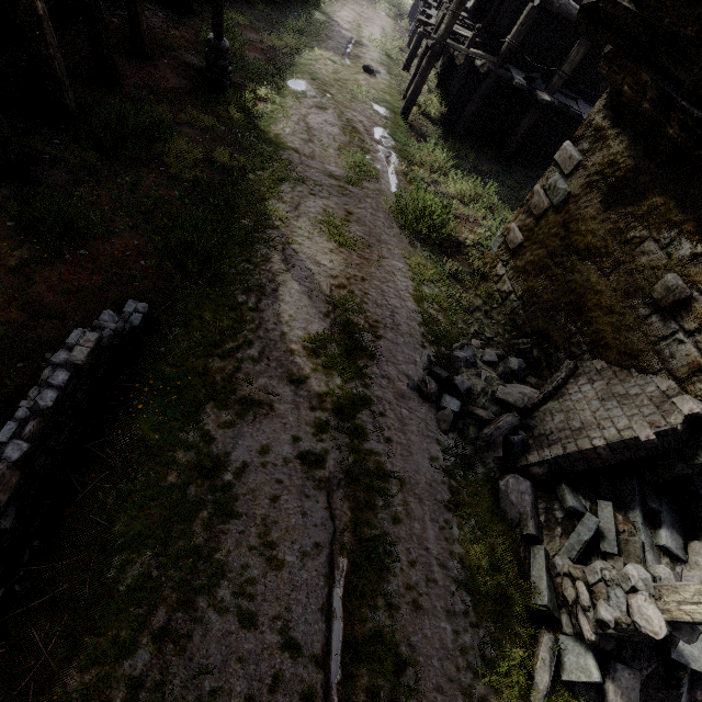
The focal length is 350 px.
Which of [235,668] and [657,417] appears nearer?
[235,668]

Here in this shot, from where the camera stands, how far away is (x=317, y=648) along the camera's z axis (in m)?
3.26

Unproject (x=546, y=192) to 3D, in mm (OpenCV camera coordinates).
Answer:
(3987, -3228, 7148)

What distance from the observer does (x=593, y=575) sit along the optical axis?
379 centimetres

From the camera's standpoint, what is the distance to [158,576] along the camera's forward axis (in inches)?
126

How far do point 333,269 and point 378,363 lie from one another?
2.35 m

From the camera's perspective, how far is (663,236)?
198 inches

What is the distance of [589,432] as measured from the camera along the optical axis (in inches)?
192

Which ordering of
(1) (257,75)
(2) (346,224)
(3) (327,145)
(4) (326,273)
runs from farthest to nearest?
(1) (257,75) > (3) (327,145) > (2) (346,224) > (4) (326,273)

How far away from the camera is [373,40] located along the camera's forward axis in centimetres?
1948

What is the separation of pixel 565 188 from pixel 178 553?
835 centimetres

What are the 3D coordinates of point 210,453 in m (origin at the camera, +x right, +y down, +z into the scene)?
(-1.62, 1.18, 4.04)

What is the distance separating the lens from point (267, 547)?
3.63m

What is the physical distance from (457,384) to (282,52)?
1685cm

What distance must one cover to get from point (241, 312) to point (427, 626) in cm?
468

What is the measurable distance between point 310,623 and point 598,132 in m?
8.54

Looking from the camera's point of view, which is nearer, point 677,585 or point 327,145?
point 677,585

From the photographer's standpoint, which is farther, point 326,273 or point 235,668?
point 326,273

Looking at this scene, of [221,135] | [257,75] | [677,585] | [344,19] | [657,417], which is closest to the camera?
[677,585]

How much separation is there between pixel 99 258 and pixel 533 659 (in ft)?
25.7

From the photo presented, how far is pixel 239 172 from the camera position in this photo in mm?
8461

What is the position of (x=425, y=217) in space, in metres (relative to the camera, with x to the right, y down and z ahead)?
(1.94, -3.50, 9.22)

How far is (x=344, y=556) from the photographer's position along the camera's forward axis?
3.77m
